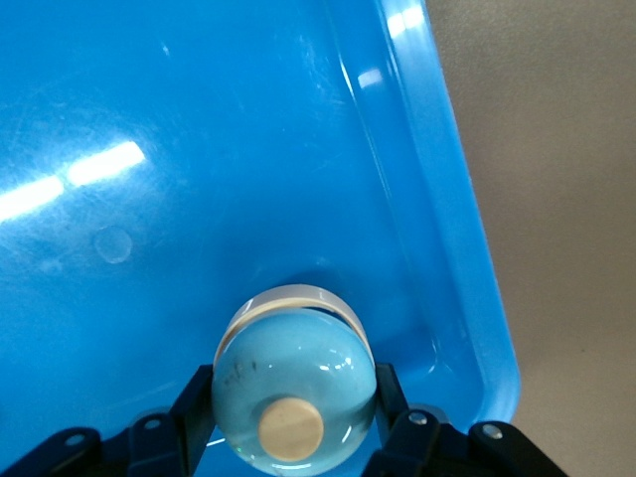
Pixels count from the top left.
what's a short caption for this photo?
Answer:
view from a gripper over a blue tray
Which is at a greater distance from the camera, the point at [455, 57] or the point at [137, 338]? Answer in a sentence.
Answer:
The point at [137, 338] is farther.
distance camera the point seen at [294, 374]
Answer in a sentence.
Answer:
Its depth is about 11.9 centimetres.
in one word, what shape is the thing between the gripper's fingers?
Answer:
round
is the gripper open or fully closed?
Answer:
partly open, around an object
Where along the depth axis is the point at [38, 219], counting from the camera? Tell me briefly.
Answer:
About 15.6 centimetres.
Quick one: depth of the point at [201, 19]? Tell me briefly.
Answer:
Maybe 13.8 centimetres.
